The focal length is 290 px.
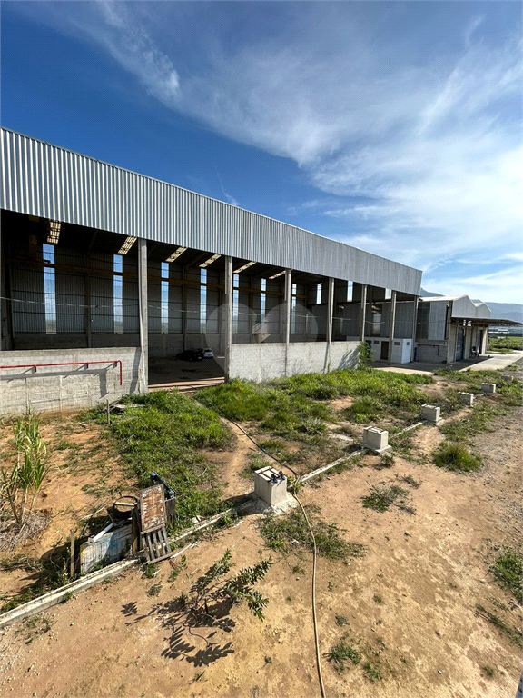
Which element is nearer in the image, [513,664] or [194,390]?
[513,664]

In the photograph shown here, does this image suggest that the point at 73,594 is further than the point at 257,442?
No

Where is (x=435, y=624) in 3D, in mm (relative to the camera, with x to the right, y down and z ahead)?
(1946, 3085, 3268)

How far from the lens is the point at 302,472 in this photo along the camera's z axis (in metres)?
6.61

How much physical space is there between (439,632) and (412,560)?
1016 millimetres

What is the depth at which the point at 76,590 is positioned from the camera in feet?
11.5

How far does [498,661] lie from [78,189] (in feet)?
48.0

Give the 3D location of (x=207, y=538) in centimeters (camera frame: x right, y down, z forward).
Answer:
(-82, 288, 444)

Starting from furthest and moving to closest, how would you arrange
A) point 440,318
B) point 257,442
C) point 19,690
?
point 440,318 → point 257,442 → point 19,690

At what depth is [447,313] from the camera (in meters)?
26.8

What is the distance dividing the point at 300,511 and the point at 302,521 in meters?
0.29

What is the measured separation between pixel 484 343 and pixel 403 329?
19.3 meters

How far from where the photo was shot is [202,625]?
3117 mm

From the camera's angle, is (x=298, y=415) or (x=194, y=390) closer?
(x=298, y=415)

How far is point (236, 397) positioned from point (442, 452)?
732 cm

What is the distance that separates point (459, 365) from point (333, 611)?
1150 inches

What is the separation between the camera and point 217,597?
3.45 m

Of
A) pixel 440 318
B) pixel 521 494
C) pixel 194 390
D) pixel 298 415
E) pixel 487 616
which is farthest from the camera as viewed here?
pixel 440 318

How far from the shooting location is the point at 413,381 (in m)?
18.0

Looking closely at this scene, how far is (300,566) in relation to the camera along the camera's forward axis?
12.9 ft

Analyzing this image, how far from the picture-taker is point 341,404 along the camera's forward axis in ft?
41.1

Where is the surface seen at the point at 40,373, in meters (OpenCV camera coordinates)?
(-7.45, 0.84, 9.84)

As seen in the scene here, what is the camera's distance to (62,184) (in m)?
10.1
